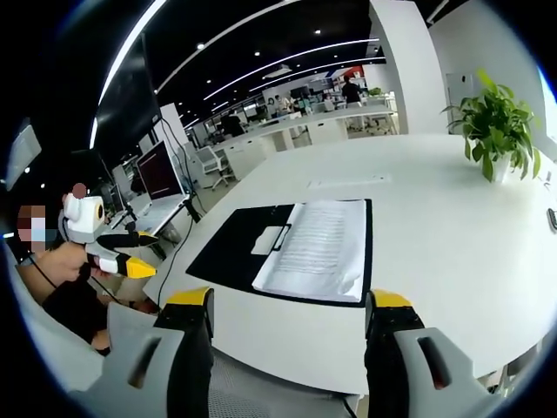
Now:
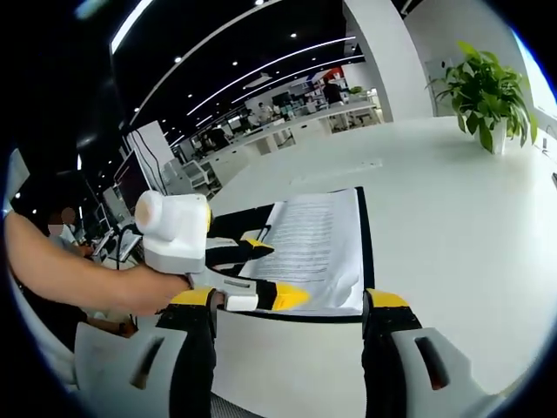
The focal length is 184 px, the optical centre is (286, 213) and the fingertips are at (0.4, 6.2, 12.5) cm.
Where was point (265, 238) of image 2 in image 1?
[286, 235]
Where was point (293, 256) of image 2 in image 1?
[310, 253]
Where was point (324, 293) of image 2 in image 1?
[333, 283]
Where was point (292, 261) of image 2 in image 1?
[309, 257]
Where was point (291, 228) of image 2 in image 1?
[310, 229]
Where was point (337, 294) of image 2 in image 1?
[343, 285]
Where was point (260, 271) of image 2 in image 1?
[282, 262]
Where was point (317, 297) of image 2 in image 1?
[327, 286]
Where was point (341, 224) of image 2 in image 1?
[351, 230]
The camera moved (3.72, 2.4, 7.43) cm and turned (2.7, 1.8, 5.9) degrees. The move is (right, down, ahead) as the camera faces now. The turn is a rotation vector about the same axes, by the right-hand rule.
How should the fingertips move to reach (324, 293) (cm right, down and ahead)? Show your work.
In image 1: (333, 283)
Lens distortion: too large to triangulate
Depth ≈ 21.9 cm
Right of the camera ≈ 4.9 cm
Down from the camera ≈ 10.4 cm
Offset = (right, down, depth) − fingertips = (4.9, 10.4, 21.9) − (0.4, 6.2, 12.5) = (4.5, 4.2, 9.4) cm
Between the fingers? no
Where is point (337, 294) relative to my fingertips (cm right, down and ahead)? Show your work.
In image 1: (343, 285)
Lens distortion: small
Without the rotation = (343, 285) rotated by (-2.7, -1.8, -5.9) degrees = (345, 288)
Disparity in x = 345 − 337 = 8 px, too small to triangulate
Depth ≈ 20.8 cm
Right of the camera ≈ 6.4 cm
Down from the camera ≈ 10.2 cm
Offset = (right, down, depth) − fingertips = (6.4, 10.2, 20.8) − (0.4, 6.2, 12.5) = (6.0, 4.0, 8.3) cm
Between the fingers? no
